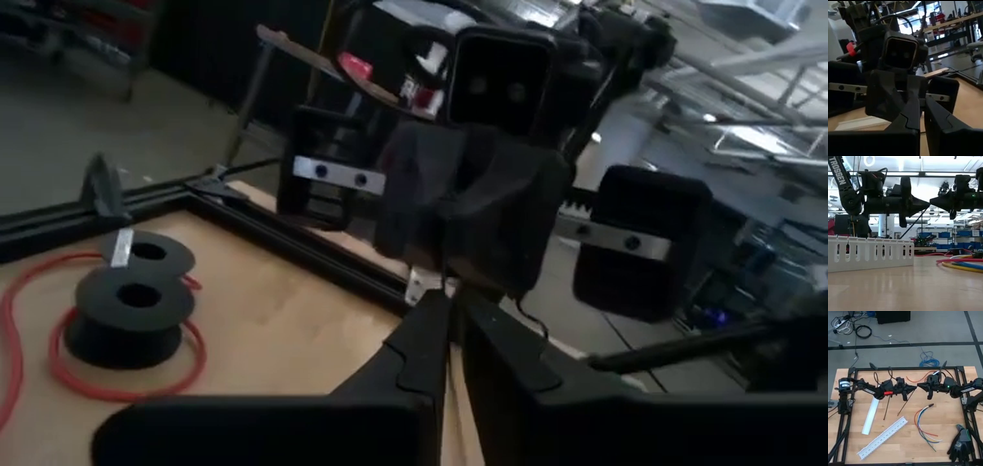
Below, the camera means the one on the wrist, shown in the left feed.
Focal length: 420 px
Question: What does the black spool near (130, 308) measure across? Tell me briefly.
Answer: A gripper closing on the black spool near (130, 308) needs an opening of about 0.067 meters.

